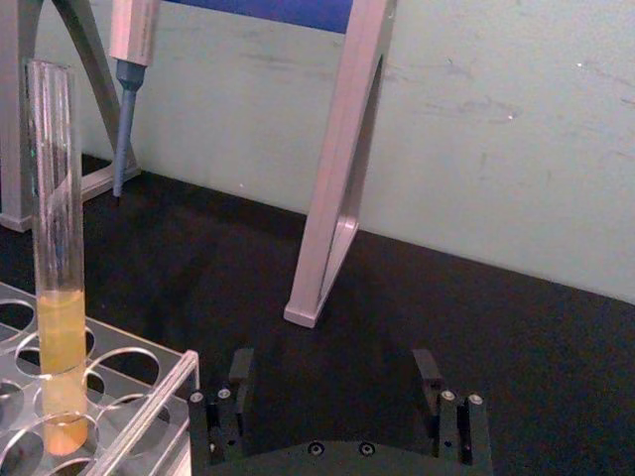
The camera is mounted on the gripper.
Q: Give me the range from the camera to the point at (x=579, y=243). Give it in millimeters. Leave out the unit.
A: 395
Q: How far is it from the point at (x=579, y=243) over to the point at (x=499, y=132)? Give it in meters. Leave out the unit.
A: 0.145
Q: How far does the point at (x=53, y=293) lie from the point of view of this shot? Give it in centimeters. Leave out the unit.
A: 16.5
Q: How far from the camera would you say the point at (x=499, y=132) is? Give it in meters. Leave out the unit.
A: 0.368
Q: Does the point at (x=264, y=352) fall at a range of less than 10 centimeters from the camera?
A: No
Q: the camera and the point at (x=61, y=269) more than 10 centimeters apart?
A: Yes
